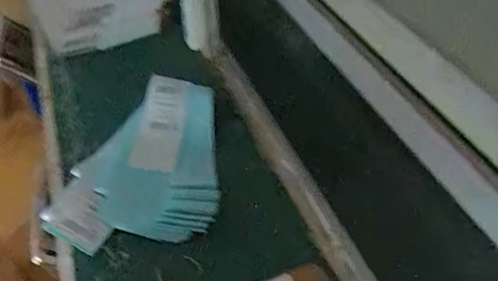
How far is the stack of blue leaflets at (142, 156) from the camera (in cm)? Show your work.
Edge pixels: (212, 89), (77, 248)
True size ≈ 37.2 cm
Size in pixels = √((212 − 77)² + (248 − 89)²) = 209 px
Focal length ≈ 450 px
Depth = focal length × true size ÷ size in pixels = 450 × 37.2 ÷ 209 = 80.1 cm
